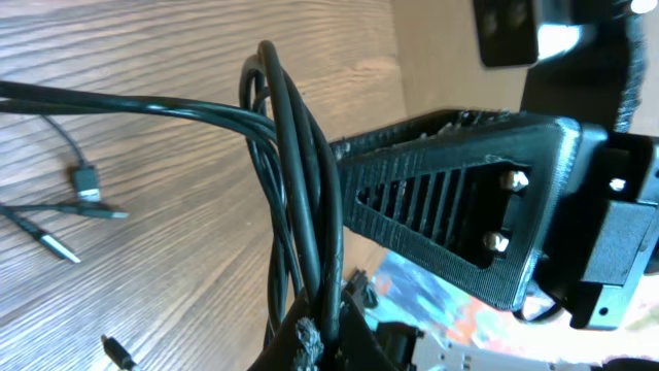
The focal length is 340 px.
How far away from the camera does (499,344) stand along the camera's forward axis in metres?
1.10

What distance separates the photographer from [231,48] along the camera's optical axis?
1.270ft

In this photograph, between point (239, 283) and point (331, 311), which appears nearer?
point (331, 311)

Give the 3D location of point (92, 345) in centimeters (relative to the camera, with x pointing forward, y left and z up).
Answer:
(26.7, 19.2, -12.9)

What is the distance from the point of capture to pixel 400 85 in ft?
2.83

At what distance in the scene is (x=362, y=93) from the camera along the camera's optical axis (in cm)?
68.1

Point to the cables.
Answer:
(299,155)

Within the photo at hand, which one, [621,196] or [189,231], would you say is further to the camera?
[189,231]

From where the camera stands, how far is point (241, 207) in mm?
403

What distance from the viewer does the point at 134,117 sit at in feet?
0.96

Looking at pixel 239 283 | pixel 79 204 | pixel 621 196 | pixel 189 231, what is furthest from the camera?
pixel 239 283

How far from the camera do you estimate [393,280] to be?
1212 millimetres

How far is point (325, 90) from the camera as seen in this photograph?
562mm

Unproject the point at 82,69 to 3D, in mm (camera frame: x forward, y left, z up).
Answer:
(260, 195, 92)

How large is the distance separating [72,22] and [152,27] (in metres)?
0.07

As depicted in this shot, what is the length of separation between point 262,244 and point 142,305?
0.16 metres

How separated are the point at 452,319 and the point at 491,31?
3.912 feet
